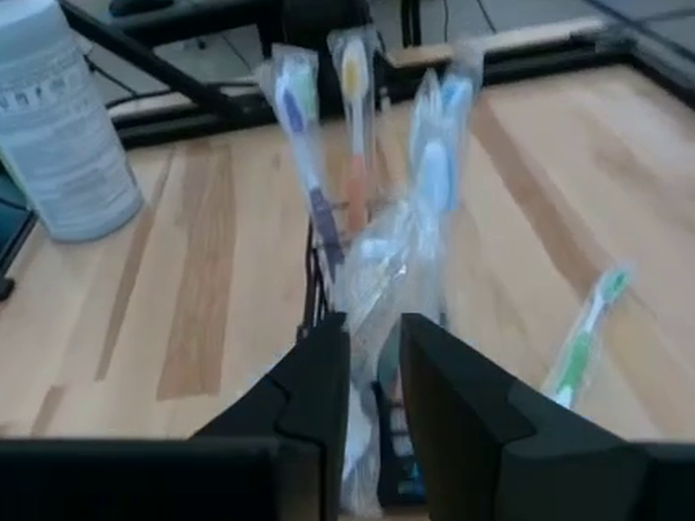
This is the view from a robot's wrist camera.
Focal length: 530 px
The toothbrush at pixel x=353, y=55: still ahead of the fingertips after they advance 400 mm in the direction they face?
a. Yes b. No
b. No
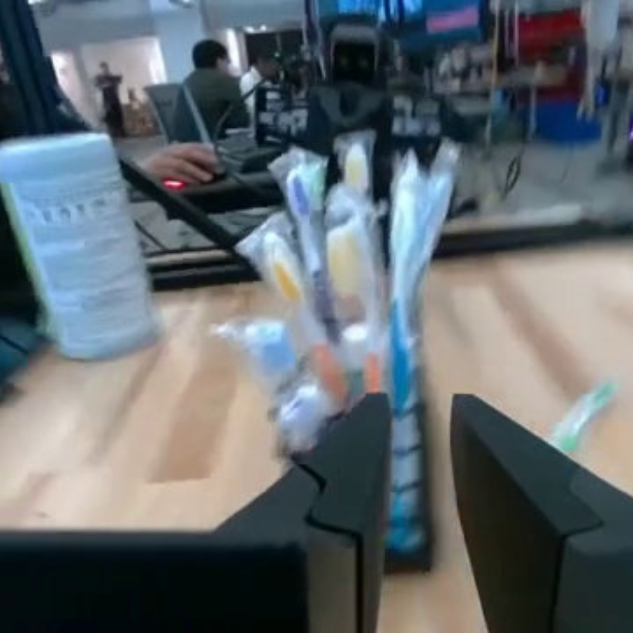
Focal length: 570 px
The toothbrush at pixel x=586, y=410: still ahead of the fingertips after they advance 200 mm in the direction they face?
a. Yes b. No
a. Yes
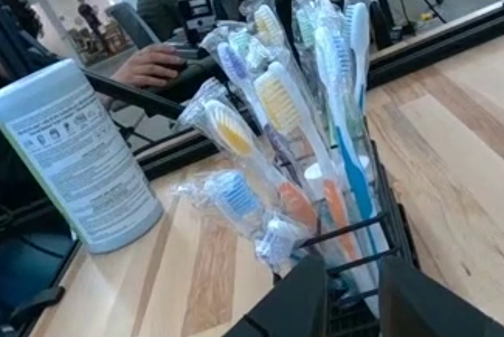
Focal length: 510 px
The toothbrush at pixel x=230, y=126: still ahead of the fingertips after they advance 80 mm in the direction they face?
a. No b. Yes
b. Yes
